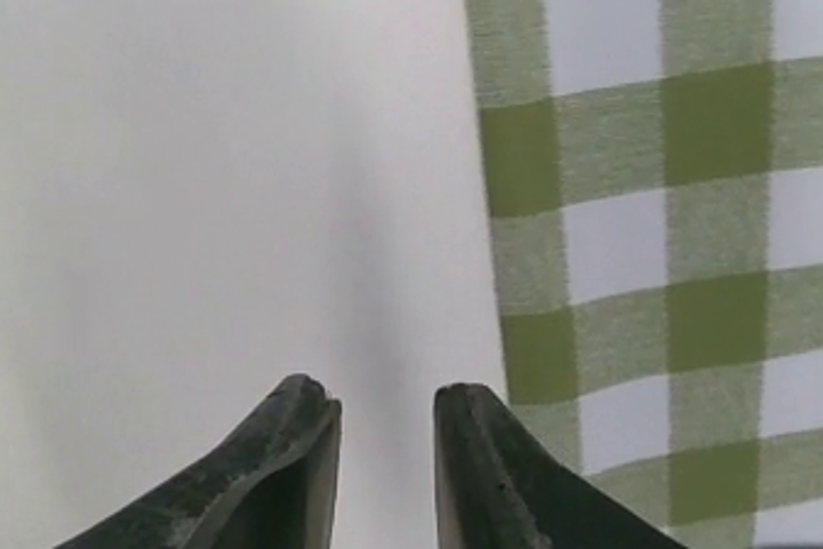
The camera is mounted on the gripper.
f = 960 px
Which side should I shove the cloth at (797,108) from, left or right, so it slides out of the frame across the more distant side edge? right
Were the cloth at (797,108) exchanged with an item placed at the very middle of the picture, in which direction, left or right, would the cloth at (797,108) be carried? left
